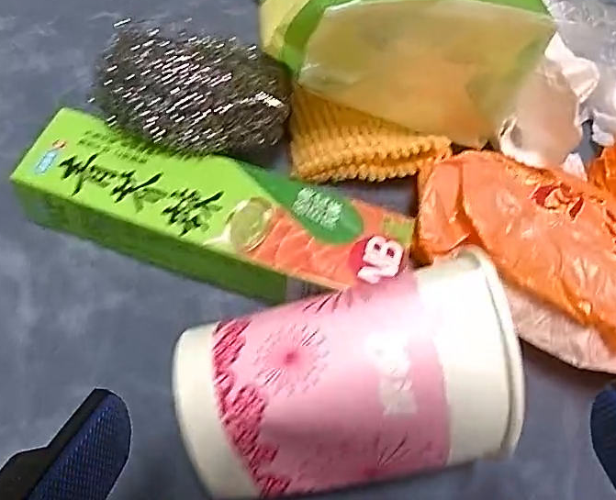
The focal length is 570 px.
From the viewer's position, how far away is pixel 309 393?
0.13 meters

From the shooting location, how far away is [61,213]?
201 millimetres

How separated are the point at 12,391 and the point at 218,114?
0.413 feet

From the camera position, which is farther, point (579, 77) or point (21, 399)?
point (579, 77)

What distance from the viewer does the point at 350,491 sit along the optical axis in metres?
0.18

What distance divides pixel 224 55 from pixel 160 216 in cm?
6.9

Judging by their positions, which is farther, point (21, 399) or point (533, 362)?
point (533, 362)

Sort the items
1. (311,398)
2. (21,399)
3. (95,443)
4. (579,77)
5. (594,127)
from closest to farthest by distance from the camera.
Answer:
(95,443), (311,398), (21,399), (579,77), (594,127)

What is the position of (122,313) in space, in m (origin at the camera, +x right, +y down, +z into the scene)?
(-0.069, 0.024, 0.201)

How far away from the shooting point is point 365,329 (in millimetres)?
135

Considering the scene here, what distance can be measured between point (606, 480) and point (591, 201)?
11.2cm

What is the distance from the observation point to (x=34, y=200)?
0.20 metres

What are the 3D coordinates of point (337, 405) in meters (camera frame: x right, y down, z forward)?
(0.007, 0.038, 0.134)

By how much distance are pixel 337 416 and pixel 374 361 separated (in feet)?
0.06

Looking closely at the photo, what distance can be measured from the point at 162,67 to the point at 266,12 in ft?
0.16

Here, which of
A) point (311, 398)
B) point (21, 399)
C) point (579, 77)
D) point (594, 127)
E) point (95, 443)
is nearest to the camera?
point (95, 443)

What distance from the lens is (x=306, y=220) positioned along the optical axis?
194 millimetres

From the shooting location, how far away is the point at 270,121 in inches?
8.23

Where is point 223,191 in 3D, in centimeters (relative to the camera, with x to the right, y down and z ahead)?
(-3.0, -2.1, 19.8)

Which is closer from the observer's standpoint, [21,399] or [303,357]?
[303,357]

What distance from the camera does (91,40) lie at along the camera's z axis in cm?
27.6

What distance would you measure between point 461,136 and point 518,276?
7.4cm

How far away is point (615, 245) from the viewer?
18.8cm
